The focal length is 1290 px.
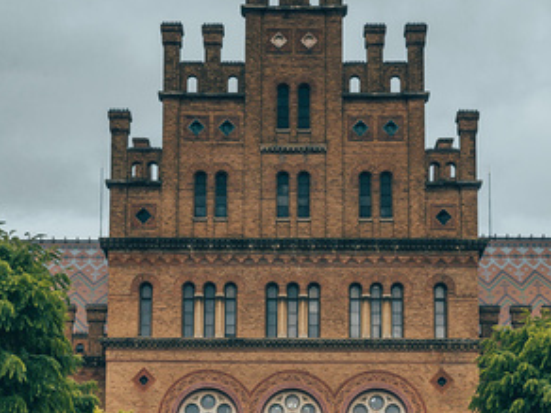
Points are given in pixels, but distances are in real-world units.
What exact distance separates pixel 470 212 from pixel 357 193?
16.7 feet

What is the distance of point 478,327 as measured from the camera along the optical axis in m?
56.9

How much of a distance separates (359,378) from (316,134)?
11.1 meters

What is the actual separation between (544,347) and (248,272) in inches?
1161

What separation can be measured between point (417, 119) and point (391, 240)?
5.75 m

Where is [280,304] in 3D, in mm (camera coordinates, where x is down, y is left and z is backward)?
(4344, -209, -56842)

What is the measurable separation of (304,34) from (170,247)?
11.7 metres

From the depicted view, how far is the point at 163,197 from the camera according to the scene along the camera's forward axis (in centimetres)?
5760

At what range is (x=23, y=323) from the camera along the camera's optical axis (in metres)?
26.2

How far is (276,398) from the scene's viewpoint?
56280 mm

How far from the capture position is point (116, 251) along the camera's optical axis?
187ft

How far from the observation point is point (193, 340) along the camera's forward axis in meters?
56.3

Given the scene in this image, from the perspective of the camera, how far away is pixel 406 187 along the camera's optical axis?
188 feet

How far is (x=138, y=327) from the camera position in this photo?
186ft

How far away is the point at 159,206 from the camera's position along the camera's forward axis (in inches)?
2268

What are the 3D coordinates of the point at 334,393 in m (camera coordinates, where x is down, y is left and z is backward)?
(8.18, -2.60, -56.02)

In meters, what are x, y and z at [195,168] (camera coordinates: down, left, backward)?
(-1.67, 3.58, -57.79)

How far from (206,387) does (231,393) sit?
1.12 meters
